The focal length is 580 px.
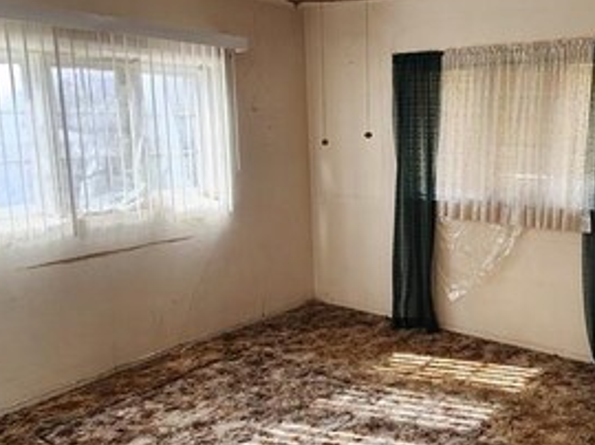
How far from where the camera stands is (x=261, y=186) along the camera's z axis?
164 inches

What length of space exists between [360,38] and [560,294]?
2147 mm

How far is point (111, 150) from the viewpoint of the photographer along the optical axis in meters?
3.33

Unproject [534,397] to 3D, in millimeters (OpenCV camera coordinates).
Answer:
(1247, 915, 2859)

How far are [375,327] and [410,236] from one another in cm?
70

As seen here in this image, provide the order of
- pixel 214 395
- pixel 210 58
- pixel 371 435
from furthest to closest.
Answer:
pixel 210 58, pixel 214 395, pixel 371 435

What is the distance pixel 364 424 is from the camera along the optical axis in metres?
2.76

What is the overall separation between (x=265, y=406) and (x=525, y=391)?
1.36 metres

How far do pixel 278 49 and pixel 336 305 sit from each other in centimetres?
194

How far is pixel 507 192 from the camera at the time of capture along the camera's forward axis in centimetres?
334

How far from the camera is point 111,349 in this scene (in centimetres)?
352

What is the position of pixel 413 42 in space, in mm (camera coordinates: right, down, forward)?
(774, -1159, 3680)

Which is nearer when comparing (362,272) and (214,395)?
(214,395)

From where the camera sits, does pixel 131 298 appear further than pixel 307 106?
No

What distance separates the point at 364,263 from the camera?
4.30 meters

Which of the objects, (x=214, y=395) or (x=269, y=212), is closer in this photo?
(x=214, y=395)

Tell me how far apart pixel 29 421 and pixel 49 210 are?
1.02 meters

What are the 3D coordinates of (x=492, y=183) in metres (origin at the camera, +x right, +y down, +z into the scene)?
(1.21, -0.23, 3.41)

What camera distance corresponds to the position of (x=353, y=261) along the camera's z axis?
437 cm

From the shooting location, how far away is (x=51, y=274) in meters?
3.23

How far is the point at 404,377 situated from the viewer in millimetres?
3227

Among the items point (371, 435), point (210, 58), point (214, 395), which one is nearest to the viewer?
point (371, 435)

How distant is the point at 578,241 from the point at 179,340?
2.52 meters
